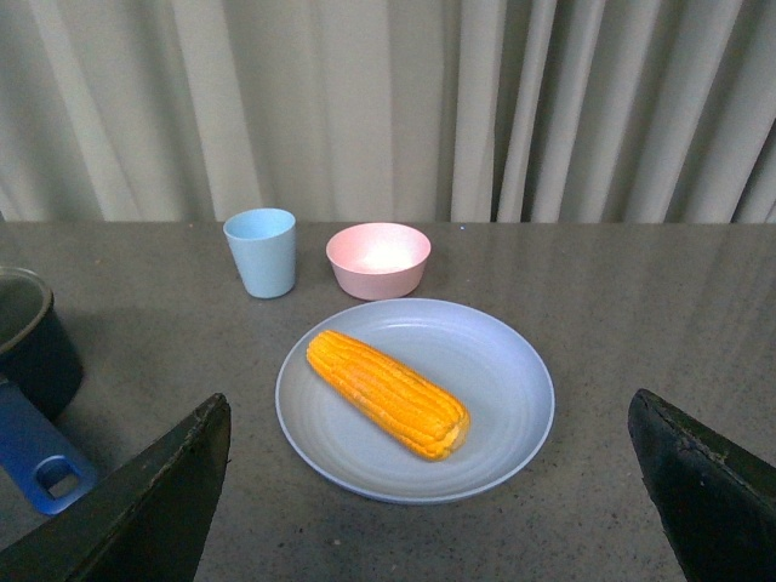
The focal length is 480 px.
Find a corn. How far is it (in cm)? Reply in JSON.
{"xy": [421, 415], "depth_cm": 35.0}
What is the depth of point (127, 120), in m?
0.66
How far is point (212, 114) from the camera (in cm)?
64.6
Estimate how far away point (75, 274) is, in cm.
61.4
